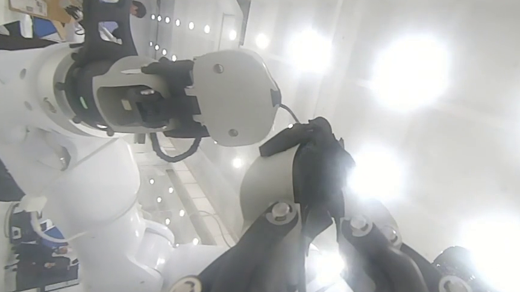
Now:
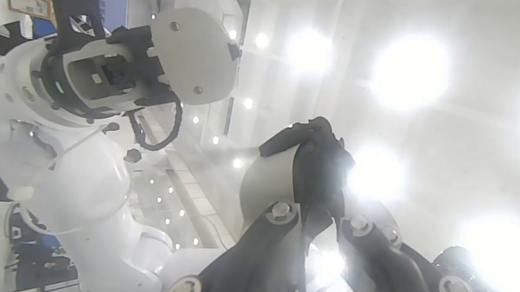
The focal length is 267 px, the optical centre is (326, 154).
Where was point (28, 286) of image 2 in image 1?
[28, 286]
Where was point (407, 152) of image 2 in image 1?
[407, 152]
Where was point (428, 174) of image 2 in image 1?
[428, 174]
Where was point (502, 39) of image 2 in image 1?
[502, 39]
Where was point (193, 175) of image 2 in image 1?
[193, 175]
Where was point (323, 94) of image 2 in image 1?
[323, 94]
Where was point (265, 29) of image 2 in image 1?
[265, 29]
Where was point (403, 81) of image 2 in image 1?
[403, 81]
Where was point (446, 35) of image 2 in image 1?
[446, 35]
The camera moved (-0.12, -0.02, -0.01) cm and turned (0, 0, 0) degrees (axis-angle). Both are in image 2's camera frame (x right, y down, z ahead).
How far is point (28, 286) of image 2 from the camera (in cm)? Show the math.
Match in image 1: (28, 286)
Lens distortion: small
With the camera's turn undone = (28, 286) rotated by (0, 0, 0) degrees = (28, 286)
Parallax in x = 28 - 28 = 0 px, too small to triangulate
Depth: about 376.7 cm
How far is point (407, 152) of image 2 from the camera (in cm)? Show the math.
Match in image 1: (407, 152)
Lens distortion: small
With the camera's turn undone = (407, 152) rotated by (0, 0, 0) degrees = (407, 152)
Parallax in x = 407 - 407 = 0 px, too small to triangulate
Depth: about 500.8 cm
